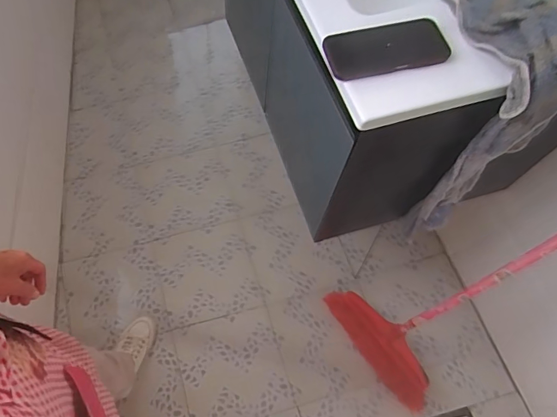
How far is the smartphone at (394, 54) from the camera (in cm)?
57.5
